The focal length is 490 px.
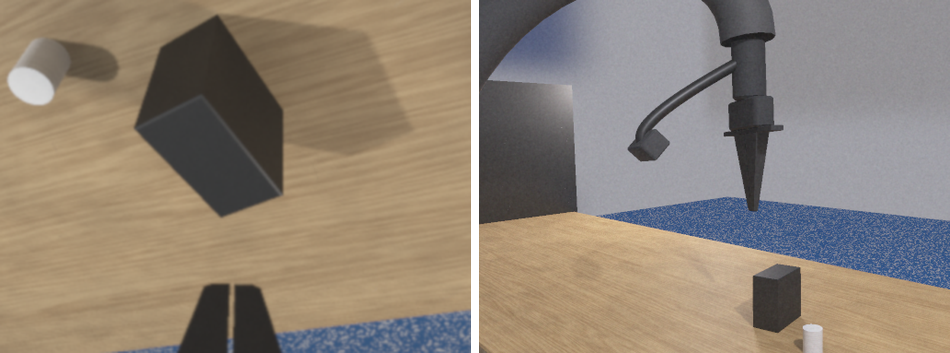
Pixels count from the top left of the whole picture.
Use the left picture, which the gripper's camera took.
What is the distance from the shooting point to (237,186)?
0.213 metres

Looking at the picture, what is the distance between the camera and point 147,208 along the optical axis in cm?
32.7

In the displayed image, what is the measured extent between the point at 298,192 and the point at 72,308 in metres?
0.250

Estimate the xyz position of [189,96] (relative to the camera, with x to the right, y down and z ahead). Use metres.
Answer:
(-0.017, -0.030, 0.185)

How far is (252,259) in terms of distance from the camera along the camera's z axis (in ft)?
1.184

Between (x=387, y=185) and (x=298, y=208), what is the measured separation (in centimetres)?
5.8

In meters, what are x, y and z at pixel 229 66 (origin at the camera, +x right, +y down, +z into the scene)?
(-0.003, -0.048, 0.214)

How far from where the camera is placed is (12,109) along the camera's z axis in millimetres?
274

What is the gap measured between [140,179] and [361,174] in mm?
137

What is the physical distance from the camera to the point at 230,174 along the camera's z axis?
20.8 cm

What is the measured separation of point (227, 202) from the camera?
221 millimetres

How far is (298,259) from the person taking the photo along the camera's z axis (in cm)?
35.7

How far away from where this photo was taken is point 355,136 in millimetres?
270

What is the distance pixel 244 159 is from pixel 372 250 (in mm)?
181
